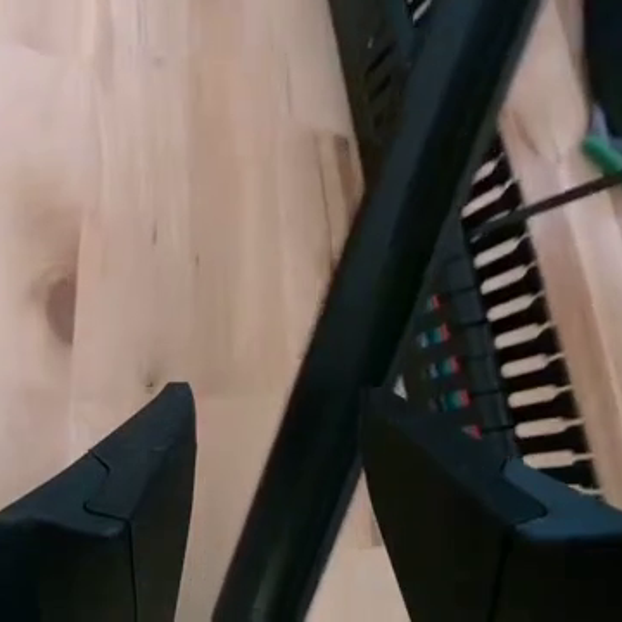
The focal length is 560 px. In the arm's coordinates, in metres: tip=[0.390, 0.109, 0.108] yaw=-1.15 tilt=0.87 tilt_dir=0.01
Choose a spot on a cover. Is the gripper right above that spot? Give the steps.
Cover: at (372, 311)
Going straight down, the gripper lands at: (146, 482)
Offset right in the picture ≈ 0.012 m
Offset up in the picture ≈ 0.019 m
Picture right, in the arm's axes = (cos(yaw), sin(yaw)) = (cos(-1.15), sin(-1.15)) = (0.408, -0.913)
Picture up, in the arm's axes = (-sin(yaw), cos(yaw)) = (0.913, 0.408)
Move = offset right · picture right + offset up · picture up = 0.012 · (0.408, -0.913) + 0.019 · (0.913, 0.408) = (0.022, -0.003) m
Goal = tip + move = (0.390, 0.109) + (0.022, -0.003) = (0.412, 0.106) m
Length of the move = √(0.022² + (-0.003)²) = 0.022 m
Lined up (within 0.02 m)? 0.022 ≥ 0.02, so no
